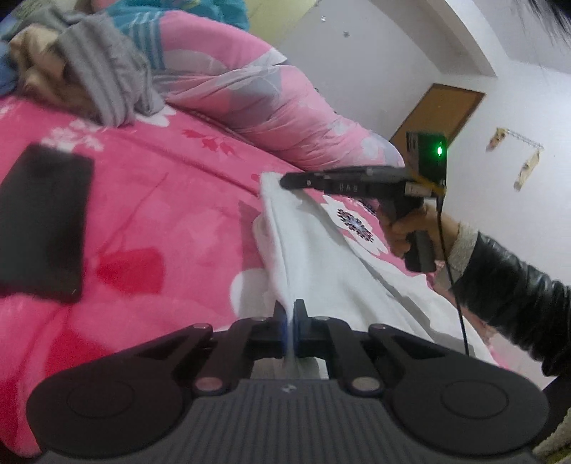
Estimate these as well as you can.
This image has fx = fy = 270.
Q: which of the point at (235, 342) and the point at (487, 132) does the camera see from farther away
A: The point at (487, 132)
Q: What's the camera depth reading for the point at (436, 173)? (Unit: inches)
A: About 9.5 inches
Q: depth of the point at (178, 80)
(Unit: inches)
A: About 20.1 inches
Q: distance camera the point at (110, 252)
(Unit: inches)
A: About 5.7 inches
